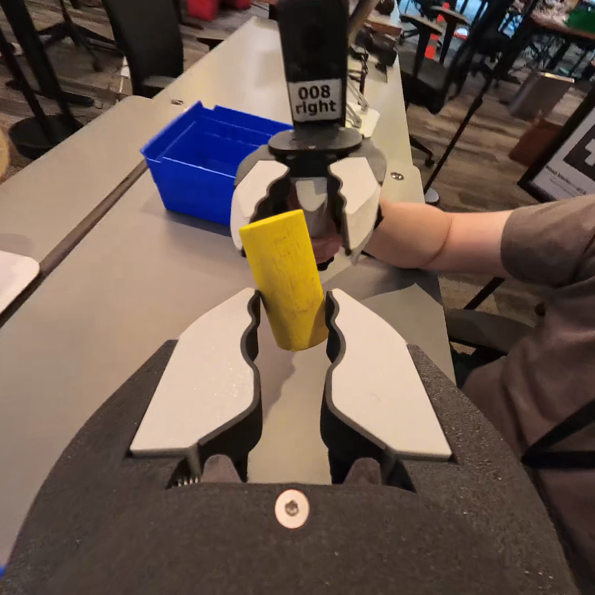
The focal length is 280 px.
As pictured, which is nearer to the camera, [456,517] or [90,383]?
[456,517]

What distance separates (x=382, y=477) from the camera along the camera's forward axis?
64 mm

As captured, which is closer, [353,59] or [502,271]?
[502,271]

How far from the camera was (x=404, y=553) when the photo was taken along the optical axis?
0.140 feet

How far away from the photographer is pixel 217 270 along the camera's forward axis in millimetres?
439

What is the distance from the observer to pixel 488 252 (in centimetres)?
41.3

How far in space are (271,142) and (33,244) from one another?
409mm

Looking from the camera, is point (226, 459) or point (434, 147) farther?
point (434, 147)

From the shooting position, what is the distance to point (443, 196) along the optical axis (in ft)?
6.877

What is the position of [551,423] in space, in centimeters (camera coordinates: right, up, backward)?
(30.4, -15.2, -33.6)

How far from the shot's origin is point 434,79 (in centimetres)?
178.6

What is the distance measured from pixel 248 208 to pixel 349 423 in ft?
0.448

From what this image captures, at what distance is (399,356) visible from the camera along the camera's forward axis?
0.089 meters

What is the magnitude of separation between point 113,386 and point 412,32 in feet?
20.469

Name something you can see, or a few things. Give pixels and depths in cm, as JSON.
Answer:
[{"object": "grey table", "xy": [110, 301], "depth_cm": 37.7}, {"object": "yellow cylinder", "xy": [286, 283], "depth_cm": 12.4}]

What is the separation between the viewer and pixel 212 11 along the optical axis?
360.6 centimetres

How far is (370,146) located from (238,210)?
11.6 cm

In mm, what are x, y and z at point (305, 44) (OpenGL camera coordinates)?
(5, 165, -195)
